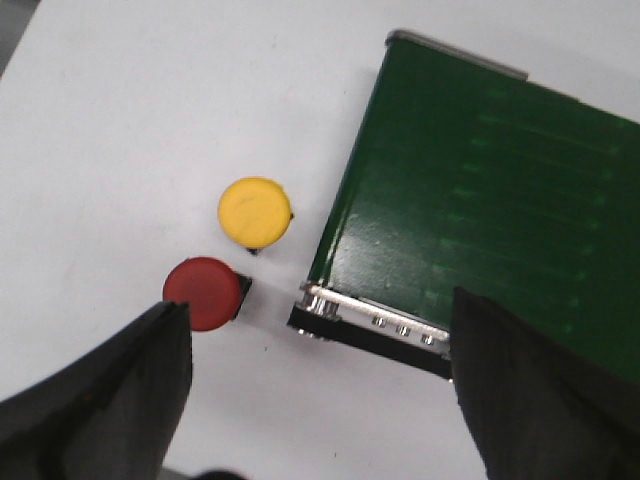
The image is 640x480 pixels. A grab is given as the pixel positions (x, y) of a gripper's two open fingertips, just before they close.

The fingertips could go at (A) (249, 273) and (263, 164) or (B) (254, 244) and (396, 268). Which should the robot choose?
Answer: A

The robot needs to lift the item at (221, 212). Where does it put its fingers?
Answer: [[211, 243], [302, 193]]

